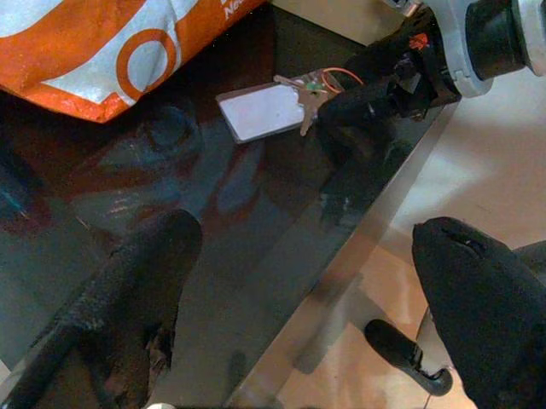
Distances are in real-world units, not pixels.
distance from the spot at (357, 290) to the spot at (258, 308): 62 cm
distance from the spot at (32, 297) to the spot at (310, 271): 18 cm
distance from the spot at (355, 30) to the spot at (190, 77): 18 cm
